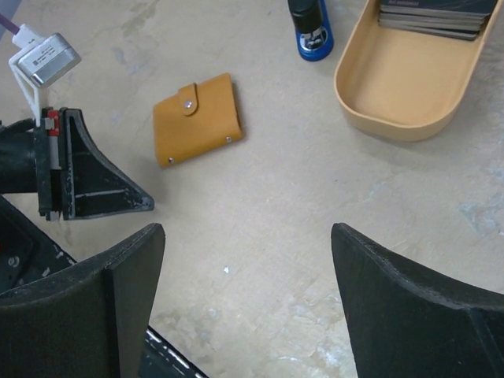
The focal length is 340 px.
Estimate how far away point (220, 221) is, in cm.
35.7
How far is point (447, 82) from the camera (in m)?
0.296
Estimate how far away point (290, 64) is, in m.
0.363
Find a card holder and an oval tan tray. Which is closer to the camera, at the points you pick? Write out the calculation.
Card holder: pixel (196, 120), depth ~ 37.4 cm
Oval tan tray: pixel (405, 70), depth ~ 31.3 cm
Depths: 31.3 < 37.4
Closer to the camera: oval tan tray
